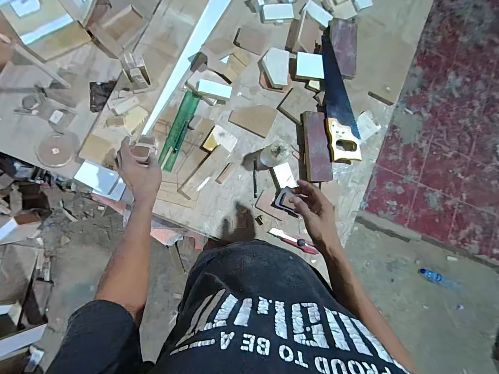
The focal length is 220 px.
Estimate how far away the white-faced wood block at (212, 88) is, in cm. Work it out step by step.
Edge pixels: (197, 85), (230, 95)
Actual span across the view ~ 10.6 cm
Span in the image = sqrt((230 - 197)**2 + (95 - 85)**2) = 34 px
Distance from the camera = focal length * actual span / span in the image = 220 * 10.6 / 34 = 68.6 cm
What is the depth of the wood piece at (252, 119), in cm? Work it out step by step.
Edge pixels: (232, 110), (270, 129)
Actual span across the view ~ 13.5 cm
Span in the image = sqrt((270 - 232)**2 + (129 - 110)**2) = 42 px
Distance from the camera = focal length * actual span / span in the image = 220 * 13.5 / 42 = 70.7 cm
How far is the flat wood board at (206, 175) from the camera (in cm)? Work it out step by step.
Edge pixels: (225, 148), (184, 196)
Actual span across the view ~ 18.9 cm
Span in the image = sqrt((225 - 184)**2 + (196 - 148)**2) = 63 px
Distance from the camera = focal length * actual span / span in the image = 220 * 18.9 / 63 = 66.0 cm
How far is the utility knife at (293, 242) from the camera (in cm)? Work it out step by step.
Edge pixels: (271, 228), (318, 253)
Actual span across the view ~ 16.9 cm
Span in the image = sqrt((318 - 271)**2 + (253 - 228)**2) = 53 px
Distance from the camera = focal length * actual span / span in the image = 220 * 16.9 / 53 = 70.2 cm
